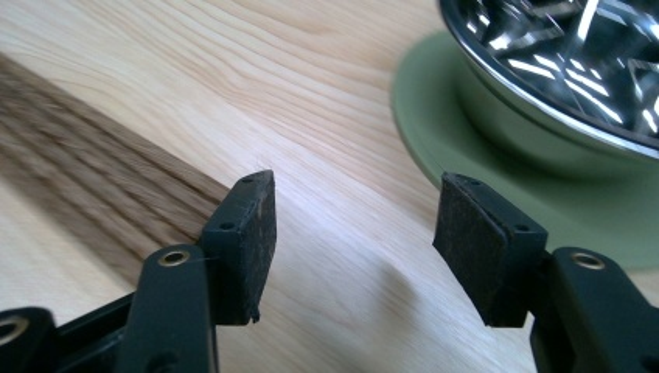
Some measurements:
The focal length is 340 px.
### Distance, the point at (x=114, y=282) to the green plate @ (x=499, y=163)?
Approx. 15.7 cm

### How far would I have to move to get from the point at (x=230, y=115) to the strip @ (x=84, y=187) in a straight line?
Approx. 6.4 cm

### which one closer to camera, the green plate @ (x=499, y=163) or the point at (x=114, y=282)?
The point at (x=114, y=282)

